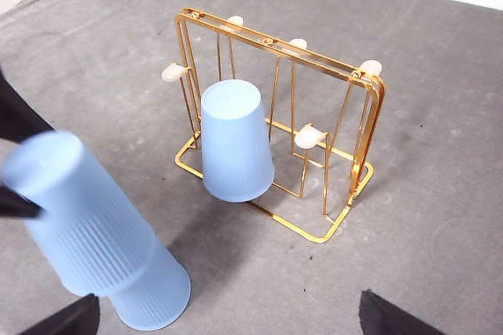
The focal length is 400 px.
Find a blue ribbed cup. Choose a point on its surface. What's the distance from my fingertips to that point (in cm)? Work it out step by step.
Where the fingertips would meet: pixel (231, 305), depth ≈ 12.3 cm
Blue ribbed cup: pixel (102, 250), depth ≈ 28.9 cm
Forward = object depth - fingertip depth = 28.9 - 12.3 = 16.6 cm
Right of the fingertips ≈ -9.2 cm
Down from the fingertips ≈ 0.0 cm
Distance = √(forward² + right² + down²) = √(16.6² + (-9.2)² + 0.0²) = 19.0 cm
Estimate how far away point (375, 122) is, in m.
0.358
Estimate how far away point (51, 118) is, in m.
0.605
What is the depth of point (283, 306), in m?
0.408
